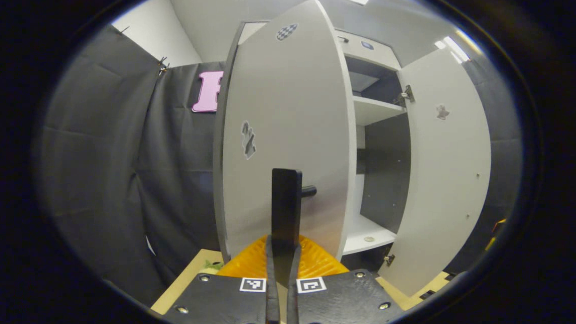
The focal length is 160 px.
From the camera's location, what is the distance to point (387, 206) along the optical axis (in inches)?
15.56

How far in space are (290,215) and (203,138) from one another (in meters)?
0.735

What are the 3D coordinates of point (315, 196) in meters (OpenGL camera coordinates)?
(0.027, -0.038, -0.150)

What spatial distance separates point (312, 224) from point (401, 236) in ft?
1.064

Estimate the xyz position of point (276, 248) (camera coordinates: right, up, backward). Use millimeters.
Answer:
(-9, -90, -127)

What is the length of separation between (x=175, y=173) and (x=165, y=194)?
14.9 centimetres

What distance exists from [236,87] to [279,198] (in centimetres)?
21.9

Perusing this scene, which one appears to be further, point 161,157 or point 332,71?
point 161,157

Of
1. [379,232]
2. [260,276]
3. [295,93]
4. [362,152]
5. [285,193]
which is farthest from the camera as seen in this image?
[362,152]

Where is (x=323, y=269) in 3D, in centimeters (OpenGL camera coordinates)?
(2.4, -8.0, -8.1)

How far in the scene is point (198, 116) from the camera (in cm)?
68.9

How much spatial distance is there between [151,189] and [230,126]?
795 millimetres

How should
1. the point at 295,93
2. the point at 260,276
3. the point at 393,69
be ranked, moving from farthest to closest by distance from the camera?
the point at 393,69 → the point at 295,93 → the point at 260,276

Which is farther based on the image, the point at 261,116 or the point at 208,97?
the point at 208,97

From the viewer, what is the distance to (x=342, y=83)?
13.6 cm

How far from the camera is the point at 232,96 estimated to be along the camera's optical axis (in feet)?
0.779

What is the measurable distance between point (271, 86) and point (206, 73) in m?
0.778

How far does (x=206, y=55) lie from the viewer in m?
1.687

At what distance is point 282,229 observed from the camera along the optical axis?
0.127 m

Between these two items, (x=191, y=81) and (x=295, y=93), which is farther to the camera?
(x=191, y=81)

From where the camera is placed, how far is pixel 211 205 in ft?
2.392

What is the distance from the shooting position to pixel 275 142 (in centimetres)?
17.9

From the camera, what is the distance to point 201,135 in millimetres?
701
